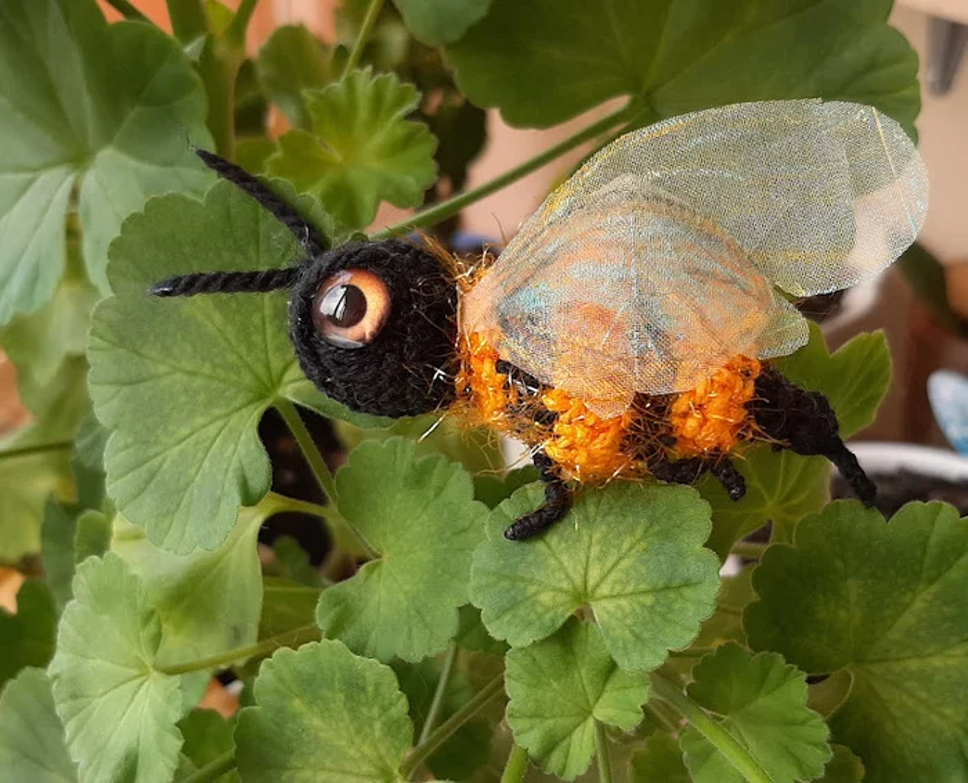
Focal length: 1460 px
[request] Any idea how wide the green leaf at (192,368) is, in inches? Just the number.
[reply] 1.8
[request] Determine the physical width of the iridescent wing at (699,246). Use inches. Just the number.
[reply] 1.5
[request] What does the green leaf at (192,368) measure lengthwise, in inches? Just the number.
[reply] 2.5
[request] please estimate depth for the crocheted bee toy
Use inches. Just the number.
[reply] 8.6
